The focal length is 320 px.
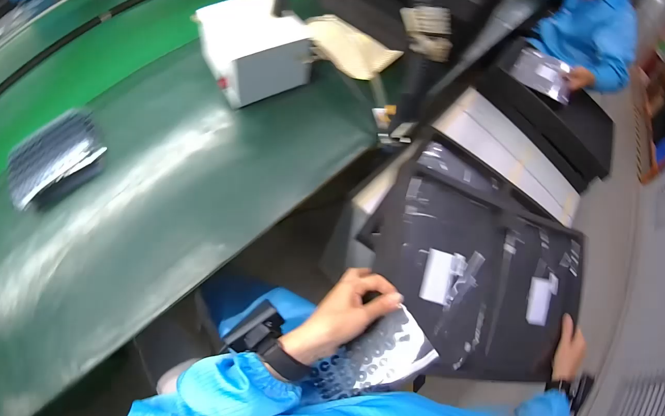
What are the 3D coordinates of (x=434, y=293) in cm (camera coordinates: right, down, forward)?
(14.5, 12.3, 42.5)

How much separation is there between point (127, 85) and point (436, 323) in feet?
2.007

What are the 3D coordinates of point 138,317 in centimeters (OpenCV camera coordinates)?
(-23.2, 14.0, 31.8)

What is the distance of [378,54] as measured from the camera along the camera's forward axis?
0.548 meters

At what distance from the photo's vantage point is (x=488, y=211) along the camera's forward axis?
0.486 metres

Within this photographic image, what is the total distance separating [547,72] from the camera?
689mm

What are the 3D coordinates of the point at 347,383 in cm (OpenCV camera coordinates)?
(2.1, 21.4, 34.5)

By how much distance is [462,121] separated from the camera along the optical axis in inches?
26.82

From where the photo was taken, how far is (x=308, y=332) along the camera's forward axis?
0.307m

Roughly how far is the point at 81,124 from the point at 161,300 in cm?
29.4

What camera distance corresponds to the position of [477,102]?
72.8 centimetres

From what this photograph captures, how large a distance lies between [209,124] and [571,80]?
88.4cm

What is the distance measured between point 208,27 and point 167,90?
124 millimetres

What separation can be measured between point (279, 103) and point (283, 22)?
129mm

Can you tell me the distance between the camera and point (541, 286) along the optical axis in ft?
1.496

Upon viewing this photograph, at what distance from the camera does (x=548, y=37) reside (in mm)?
926

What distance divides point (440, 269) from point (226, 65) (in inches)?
16.92

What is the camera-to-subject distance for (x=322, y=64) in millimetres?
502
